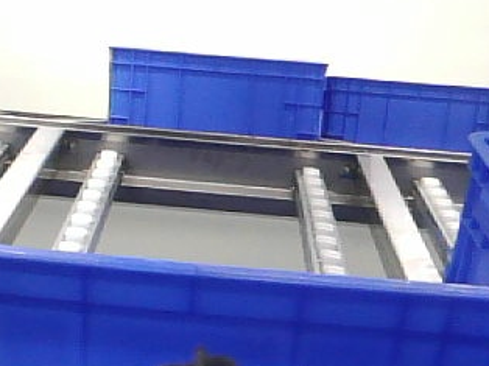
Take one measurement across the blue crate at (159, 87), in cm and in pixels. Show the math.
Actual span: about 42.9 cm
Edges: (110, 85), (323, 102)
Span in the image = sqrt((323 - 110)^2 + (102 - 85)^2) = 214 px
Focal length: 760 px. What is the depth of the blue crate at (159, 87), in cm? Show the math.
Distance from the camera = focal length * actual span / span in the image = 760 * 42.9 / 214 = 152.4 cm
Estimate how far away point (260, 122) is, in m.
1.54
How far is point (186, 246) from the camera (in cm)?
101.3
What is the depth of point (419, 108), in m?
1.89
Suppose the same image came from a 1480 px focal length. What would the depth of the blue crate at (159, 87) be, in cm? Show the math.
Distance from the camera = focal length * actual span / span in the image = 1480 * 42.9 / 214 = 296.7 cm
